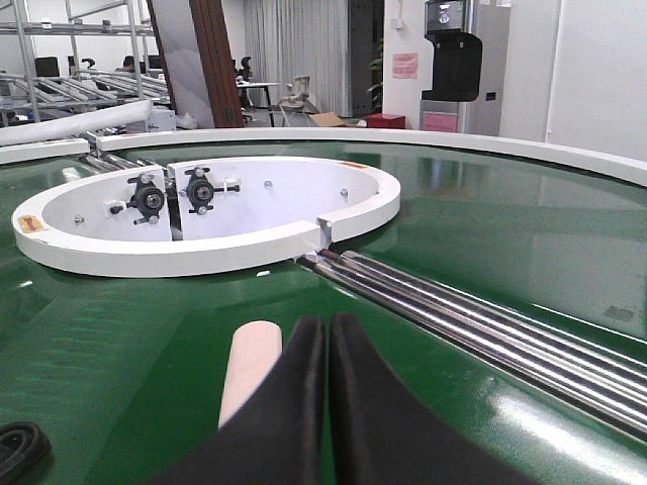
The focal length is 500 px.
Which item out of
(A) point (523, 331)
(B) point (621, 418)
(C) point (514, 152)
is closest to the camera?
(B) point (621, 418)

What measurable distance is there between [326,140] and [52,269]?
115.7cm

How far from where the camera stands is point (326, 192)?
1.099 m

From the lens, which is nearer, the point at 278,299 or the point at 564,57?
the point at 278,299

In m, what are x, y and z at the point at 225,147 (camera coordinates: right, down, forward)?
(-0.315, -0.253, 1.623)

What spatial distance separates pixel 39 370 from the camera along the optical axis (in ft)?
1.449

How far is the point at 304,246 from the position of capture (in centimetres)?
66.6

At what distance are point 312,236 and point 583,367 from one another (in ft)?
1.163

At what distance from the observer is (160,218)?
1076 mm

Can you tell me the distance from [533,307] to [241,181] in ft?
2.507

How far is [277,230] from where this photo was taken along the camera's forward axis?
66.3 cm

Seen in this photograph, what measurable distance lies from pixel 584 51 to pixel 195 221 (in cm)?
294.4

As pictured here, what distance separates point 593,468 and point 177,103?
7.631ft

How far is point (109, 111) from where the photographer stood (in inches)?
74.58

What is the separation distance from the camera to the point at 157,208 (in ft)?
3.438

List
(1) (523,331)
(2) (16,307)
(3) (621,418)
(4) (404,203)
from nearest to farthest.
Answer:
(3) (621,418) < (1) (523,331) < (2) (16,307) < (4) (404,203)

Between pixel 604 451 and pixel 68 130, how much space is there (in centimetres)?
191.4

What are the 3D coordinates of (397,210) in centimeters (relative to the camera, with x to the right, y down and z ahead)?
(12.4, -2.4, 83.3)

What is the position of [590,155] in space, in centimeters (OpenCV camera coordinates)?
(61.5, -16.1, 115.8)

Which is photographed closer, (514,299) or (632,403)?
(632,403)

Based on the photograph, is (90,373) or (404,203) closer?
(90,373)

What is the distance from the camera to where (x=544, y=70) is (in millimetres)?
3331

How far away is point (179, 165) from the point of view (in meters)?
1.107
